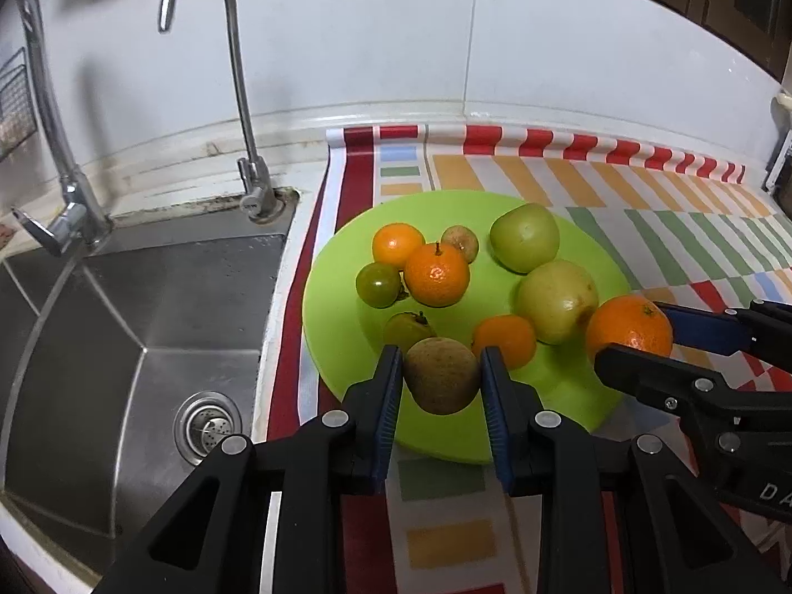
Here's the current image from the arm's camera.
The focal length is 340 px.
### Looking at this photo, what's the depth of the striped cloth?
[A] 8.6 cm
[B] 4.5 cm
[C] 31.2 cm
[D] 16.4 cm
[C]

### Find the true width of the brown-green fruit at pixel (x=443, y=376).
[A] 0.6 cm
[B] 1.3 cm
[C] 0.3 cm
[D] 2.5 cm
[D]

### Ranking the brown-green fruit at pixel (x=443, y=376) and the tap at pixel (x=260, y=203) by distance from the camera, which comes out farther?
[A] the tap
[B] the brown-green fruit
[A]

